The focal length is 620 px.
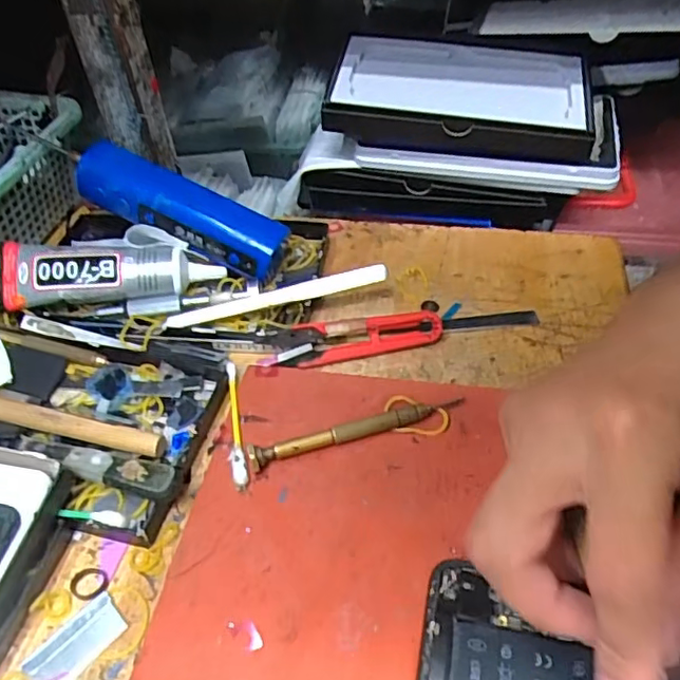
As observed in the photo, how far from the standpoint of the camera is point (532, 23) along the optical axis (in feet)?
1.58

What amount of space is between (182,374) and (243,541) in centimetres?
10.3

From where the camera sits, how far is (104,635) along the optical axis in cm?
25.1

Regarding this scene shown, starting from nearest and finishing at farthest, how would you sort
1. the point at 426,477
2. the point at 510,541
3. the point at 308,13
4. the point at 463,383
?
the point at 510,541, the point at 426,477, the point at 463,383, the point at 308,13

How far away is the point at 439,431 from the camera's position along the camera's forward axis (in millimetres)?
306

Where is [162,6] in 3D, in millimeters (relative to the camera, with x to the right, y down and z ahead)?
(-209, -391, 731)

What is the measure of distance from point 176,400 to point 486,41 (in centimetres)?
32.3

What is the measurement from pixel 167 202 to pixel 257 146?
33.4 centimetres

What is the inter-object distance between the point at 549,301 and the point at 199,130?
45.3 cm

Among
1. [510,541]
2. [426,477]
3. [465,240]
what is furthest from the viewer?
[465,240]

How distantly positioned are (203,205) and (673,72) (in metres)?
0.35

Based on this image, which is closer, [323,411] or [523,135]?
[323,411]

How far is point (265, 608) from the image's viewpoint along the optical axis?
0.25m

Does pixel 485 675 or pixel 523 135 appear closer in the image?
pixel 485 675

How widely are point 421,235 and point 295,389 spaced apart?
153 millimetres

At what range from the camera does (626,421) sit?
18.7 centimetres

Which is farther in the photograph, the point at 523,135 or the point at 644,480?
the point at 523,135

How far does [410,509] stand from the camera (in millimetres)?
279

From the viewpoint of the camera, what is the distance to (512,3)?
1.599 ft

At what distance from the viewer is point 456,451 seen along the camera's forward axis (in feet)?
0.98

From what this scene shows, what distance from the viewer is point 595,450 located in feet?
0.63

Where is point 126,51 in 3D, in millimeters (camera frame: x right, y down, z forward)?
(-118, -160, 344)

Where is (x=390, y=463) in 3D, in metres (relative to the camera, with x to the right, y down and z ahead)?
(0.024, 0.058, 0.296)
